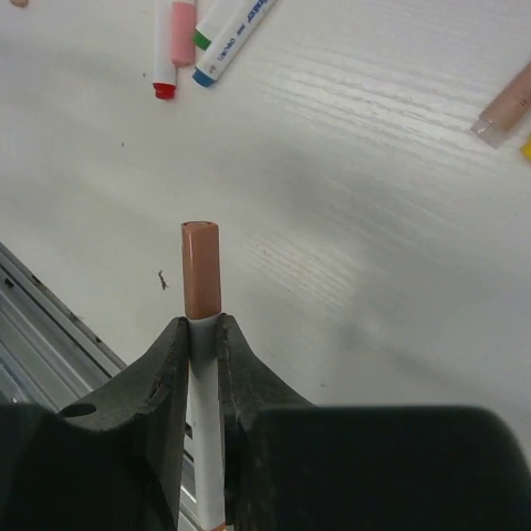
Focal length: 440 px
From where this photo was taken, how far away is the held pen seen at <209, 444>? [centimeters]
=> The held pen seen at <209, 444> sits 4.4 cm from the camera.
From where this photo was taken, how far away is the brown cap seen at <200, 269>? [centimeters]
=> The brown cap seen at <200, 269> sits 13.7 cm from the camera.
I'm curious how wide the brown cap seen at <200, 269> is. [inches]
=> The span of the brown cap seen at <200, 269> from edge to edge is 0.5 in.
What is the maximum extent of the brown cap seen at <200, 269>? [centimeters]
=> In real life, the brown cap seen at <200, 269> is about 3.0 cm long.
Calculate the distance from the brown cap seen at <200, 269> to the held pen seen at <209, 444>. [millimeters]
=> The estimated distance from the held pen seen at <209, 444> to the brown cap seen at <200, 269> is 95 mm.
